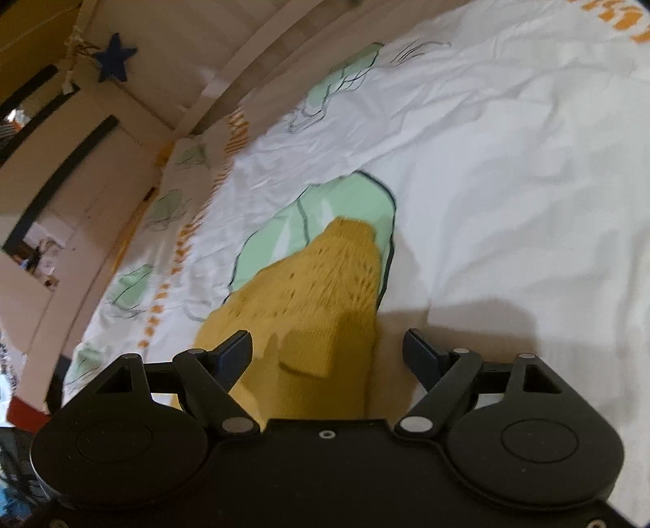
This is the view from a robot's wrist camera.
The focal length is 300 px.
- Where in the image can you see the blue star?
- <113, 61>
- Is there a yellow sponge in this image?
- no
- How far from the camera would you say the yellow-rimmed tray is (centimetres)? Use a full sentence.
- I can't tell, because I don't see any yellow-rimmed tray.
